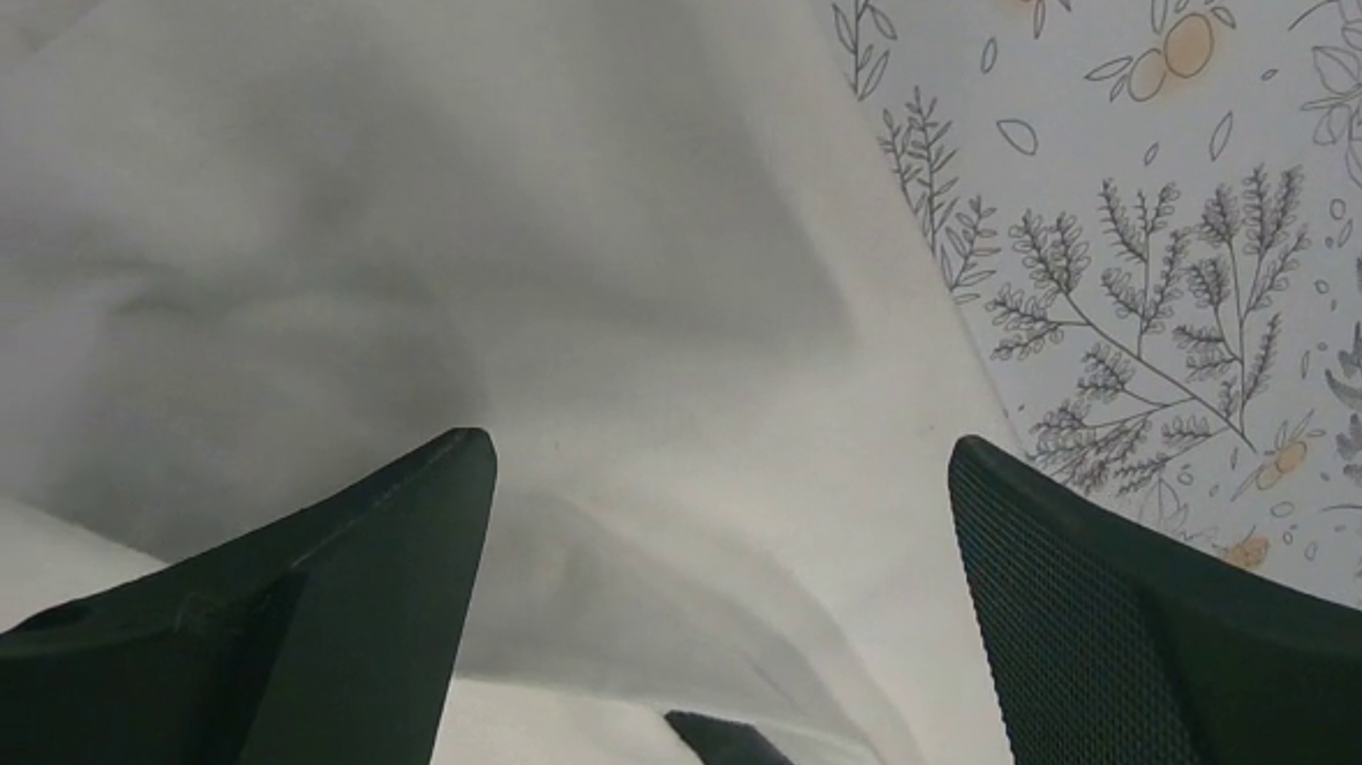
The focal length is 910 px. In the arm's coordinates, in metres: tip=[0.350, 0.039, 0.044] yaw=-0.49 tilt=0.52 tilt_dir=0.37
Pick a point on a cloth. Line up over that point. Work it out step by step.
Cloth: pixel (428, 109)
Where the gripper would land: (669, 382)
Offset right in the picture ≈ -0.035 m
Offset up in the picture ≈ 0.054 m
Picture right, in the arm's axes = (cos(yaw), sin(yaw)) = (cos(-0.49), sin(-0.49)) = (0.882, -0.471)
Picture up, in the arm's axes = (-sin(yaw), cos(yaw)) = (0.471, 0.882)
Move = offset right × picture right + offset up × picture up = -0.035 × (0.882, -0.471) + 0.054 × (0.471, 0.882) = (-0.005, 0.064) m
Goal = tip + move = (0.350, 0.039) + (-0.005, 0.064) = (0.345, 0.103) m
Length of the move = √((-0.005)² + 0.064²) = 0.064 m
Lined up already (within 0.02 m)? 0.064 ≥ 0.02, so no
